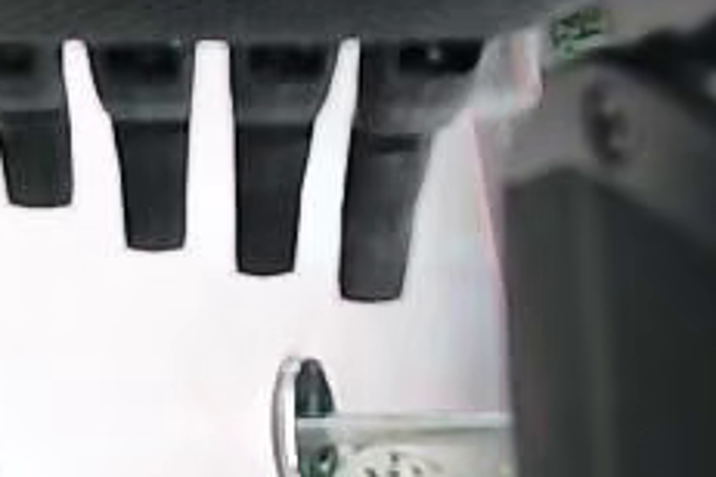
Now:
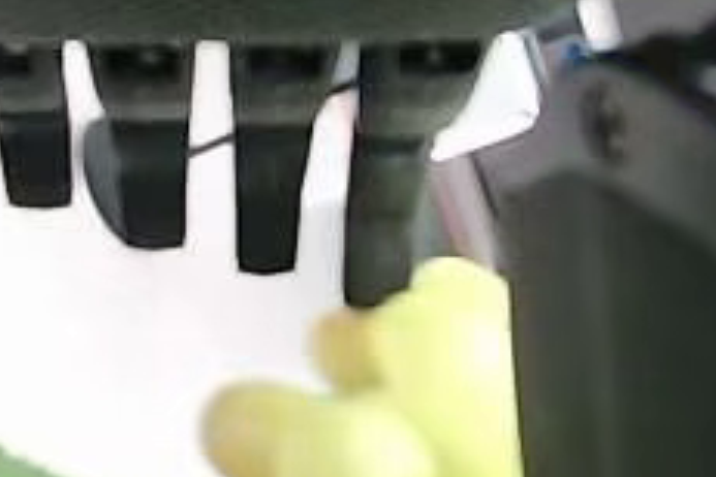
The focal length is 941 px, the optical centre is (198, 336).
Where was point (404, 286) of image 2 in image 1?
moved
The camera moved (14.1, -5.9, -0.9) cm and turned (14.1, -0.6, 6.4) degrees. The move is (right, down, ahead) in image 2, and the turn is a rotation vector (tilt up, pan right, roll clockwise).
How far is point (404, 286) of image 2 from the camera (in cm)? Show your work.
Same point in image 1: it moved, so can't triangulate
Depth by eye ≈ 16.1 cm
